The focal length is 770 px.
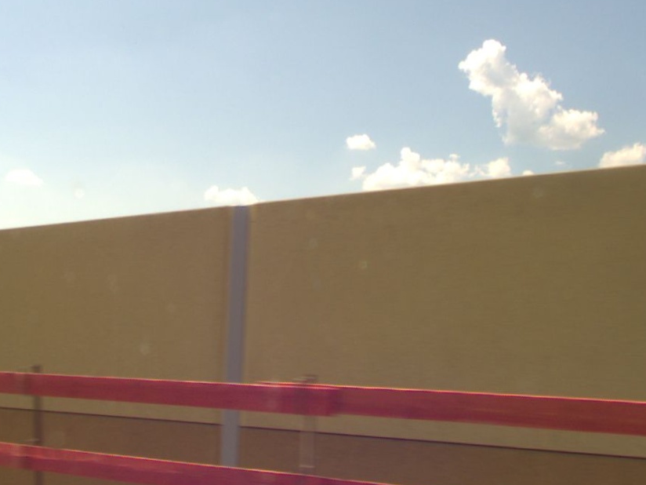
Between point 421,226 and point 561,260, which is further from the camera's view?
point 421,226

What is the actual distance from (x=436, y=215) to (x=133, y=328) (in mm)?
4113

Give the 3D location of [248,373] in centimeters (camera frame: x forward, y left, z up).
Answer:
(876, 87, -145)

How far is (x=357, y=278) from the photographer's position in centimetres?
824

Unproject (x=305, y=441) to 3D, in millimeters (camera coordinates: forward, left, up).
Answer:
(8302, 205, -2092)

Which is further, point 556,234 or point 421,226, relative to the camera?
point 421,226

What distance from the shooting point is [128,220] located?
976cm

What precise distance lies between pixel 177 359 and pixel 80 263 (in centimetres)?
204

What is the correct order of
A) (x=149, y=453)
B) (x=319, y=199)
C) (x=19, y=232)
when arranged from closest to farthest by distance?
(x=319, y=199) < (x=149, y=453) < (x=19, y=232)

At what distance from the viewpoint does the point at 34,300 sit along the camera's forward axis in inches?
410

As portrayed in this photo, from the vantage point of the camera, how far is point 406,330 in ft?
26.0

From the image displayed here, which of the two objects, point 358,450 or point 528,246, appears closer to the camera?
point 528,246

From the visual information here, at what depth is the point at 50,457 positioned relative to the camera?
32.3 ft

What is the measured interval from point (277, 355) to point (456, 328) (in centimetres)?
208

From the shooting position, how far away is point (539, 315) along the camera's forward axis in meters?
7.38

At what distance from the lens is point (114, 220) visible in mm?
9862

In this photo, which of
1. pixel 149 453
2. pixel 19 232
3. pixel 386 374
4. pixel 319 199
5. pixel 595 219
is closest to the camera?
pixel 595 219

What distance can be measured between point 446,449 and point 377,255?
202cm

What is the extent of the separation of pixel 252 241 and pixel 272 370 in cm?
145

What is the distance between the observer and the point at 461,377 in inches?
300

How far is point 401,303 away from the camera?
315 inches

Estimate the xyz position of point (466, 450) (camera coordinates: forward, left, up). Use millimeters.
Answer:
(7502, -1384, -1937)

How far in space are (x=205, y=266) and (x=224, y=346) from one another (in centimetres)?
96
